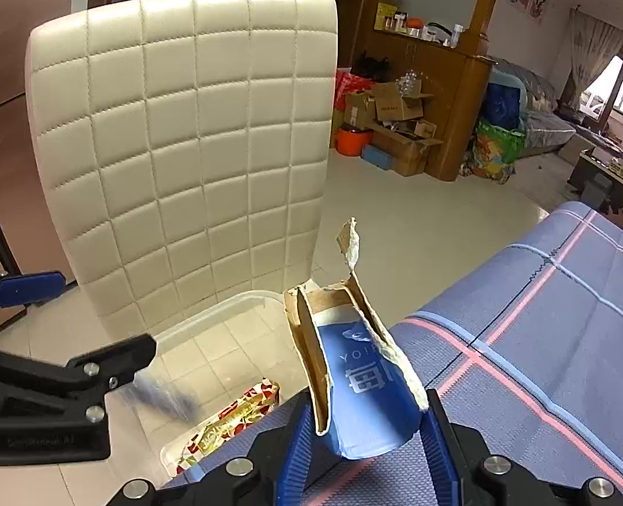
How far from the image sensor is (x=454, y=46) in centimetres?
177.2

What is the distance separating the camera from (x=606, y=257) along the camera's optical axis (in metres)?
0.306

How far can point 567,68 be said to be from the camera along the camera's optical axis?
12.870 ft

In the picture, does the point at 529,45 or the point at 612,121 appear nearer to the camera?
the point at 529,45

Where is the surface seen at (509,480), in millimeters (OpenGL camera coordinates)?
(43, -50, -57)

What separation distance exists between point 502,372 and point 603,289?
0.189m

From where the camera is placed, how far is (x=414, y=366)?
0.598 ft

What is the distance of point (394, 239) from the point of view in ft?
5.244

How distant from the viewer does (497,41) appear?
304.4 cm

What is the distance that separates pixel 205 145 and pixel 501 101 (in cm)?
245.2

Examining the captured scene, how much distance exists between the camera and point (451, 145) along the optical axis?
80.13 inches

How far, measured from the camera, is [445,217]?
1.803 m

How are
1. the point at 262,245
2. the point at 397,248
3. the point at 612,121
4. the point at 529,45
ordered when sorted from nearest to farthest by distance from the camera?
the point at 262,245
the point at 397,248
the point at 529,45
the point at 612,121

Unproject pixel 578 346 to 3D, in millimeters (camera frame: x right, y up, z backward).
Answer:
(194, -63, -199)

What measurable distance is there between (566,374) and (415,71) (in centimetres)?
224.5

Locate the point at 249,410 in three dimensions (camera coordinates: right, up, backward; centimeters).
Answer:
(-8.5, -19.9, -42.1)

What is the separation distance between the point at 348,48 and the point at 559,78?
4231mm

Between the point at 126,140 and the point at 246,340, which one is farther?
the point at 246,340

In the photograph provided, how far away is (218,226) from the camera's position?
47.6cm

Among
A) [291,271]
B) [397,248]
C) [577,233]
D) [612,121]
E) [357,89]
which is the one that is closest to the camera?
[577,233]

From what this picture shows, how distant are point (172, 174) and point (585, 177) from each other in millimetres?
3253

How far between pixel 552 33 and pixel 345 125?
408.9cm
